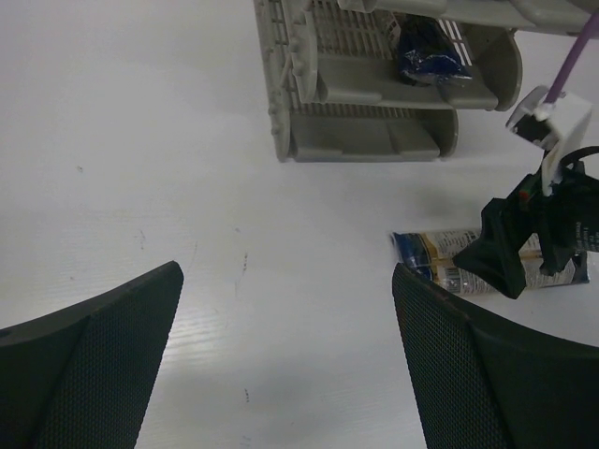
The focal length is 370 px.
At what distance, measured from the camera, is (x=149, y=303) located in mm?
117

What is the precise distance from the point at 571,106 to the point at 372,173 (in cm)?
22.9

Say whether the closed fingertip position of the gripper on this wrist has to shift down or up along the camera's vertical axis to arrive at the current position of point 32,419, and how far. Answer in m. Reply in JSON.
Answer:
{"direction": "down", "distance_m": 0.020}

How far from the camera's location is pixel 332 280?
1.347 feet

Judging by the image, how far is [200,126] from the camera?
43.4 centimetres

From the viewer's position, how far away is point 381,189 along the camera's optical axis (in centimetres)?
47.2

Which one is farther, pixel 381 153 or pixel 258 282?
pixel 381 153

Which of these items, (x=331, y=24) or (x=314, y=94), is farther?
(x=331, y=24)

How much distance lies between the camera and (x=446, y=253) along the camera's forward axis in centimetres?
43.6

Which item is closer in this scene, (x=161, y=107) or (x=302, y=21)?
(x=302, y=21)

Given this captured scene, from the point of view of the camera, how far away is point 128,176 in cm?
39.0

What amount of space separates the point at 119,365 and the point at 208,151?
0.356m

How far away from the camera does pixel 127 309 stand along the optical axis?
0.103 meters

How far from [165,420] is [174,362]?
0.160 feet

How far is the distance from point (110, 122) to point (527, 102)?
40.7 centimetres

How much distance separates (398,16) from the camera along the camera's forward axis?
38.6 cm

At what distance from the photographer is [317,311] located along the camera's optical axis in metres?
0.394

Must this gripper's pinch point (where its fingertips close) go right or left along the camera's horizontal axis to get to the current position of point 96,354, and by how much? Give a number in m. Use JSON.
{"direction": "left", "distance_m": 0.043}

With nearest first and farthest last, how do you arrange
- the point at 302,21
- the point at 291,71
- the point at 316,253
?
the point at 302,21 → the point at 291,71 → the point at 316,253

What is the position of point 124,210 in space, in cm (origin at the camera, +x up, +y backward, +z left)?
(1.8, -37.6, 18.0)

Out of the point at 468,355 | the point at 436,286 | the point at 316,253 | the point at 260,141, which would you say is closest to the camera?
the point at 468,355

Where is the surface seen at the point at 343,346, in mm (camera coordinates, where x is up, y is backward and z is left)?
(-125, -388, -47)

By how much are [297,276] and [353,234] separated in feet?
0.290

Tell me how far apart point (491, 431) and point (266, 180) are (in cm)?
38.1

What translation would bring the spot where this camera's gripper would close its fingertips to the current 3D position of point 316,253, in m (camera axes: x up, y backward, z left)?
(-0.013, -0.267, -0.026)

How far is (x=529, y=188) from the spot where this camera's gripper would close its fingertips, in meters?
0.251

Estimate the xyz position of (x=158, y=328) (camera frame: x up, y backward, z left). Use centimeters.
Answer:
(-3.4, -12.4, 4.8)
